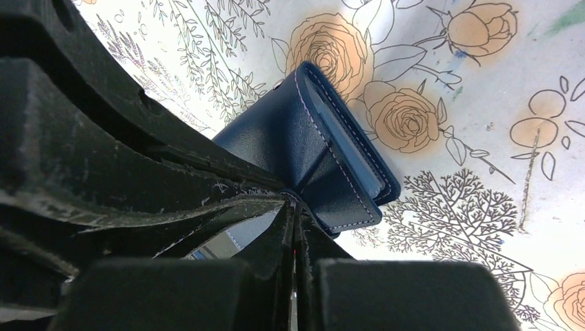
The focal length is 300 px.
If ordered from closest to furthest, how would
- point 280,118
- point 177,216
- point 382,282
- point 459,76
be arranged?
point 382,282
point 177,216
point 459,76
point 280,118

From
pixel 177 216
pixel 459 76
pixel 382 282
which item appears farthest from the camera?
pixel 459 76

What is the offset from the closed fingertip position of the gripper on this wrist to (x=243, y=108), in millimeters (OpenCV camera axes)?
(-28, -51, 15)

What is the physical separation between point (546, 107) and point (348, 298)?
105 mm

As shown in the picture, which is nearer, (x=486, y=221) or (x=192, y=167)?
(x=192, y=167)

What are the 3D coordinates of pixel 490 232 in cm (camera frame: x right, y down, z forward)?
(8.1, 2.6, 12.3)

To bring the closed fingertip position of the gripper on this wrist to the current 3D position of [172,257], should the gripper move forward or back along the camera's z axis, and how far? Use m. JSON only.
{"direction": "back", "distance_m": 0.025}

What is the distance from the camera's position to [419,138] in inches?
4.77

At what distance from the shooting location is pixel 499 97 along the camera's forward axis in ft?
0.330

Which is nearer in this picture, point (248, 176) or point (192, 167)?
point (192, 167)

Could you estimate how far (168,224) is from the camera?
107 millimetres

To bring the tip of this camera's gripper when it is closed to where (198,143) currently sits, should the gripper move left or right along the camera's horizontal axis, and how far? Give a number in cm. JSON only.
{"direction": "left", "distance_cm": 3.3}

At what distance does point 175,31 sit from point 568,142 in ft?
0.601

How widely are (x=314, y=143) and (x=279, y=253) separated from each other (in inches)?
2.33

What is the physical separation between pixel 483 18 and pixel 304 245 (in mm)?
91

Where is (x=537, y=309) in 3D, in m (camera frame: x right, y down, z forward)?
(0.104, 0.060, 0.126)

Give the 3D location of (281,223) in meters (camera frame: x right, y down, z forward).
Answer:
(-0.005, 0.020, 0.111)

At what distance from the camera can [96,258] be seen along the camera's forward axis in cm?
8.5

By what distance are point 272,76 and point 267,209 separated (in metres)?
0.064

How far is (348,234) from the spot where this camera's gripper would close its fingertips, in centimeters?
3.8

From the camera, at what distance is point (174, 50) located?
0.172m

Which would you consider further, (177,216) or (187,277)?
(177,216)

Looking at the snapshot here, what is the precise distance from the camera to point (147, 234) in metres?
0.104

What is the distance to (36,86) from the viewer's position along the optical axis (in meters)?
0.043

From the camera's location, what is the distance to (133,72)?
0.661 feet

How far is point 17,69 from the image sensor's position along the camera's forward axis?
4.2 cm

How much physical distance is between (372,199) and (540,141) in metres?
0.066
